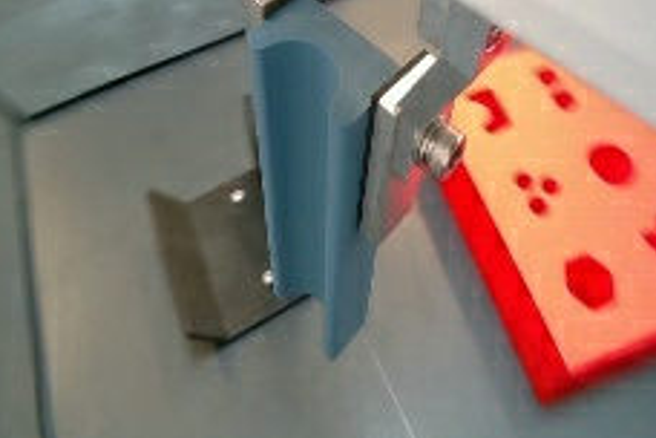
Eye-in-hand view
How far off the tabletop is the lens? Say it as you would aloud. Thirteen inches.
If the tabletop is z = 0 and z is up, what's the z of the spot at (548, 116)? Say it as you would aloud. Two inches.
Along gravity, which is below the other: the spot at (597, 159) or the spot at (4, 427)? The spot at (4, 427).
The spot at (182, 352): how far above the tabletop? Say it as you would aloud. Zero inches.
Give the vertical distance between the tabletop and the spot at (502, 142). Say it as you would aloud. Two inches.
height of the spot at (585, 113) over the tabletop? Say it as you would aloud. Two inches.
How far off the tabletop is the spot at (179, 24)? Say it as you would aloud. One inch.
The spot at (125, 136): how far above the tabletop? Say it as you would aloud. Zero inches.
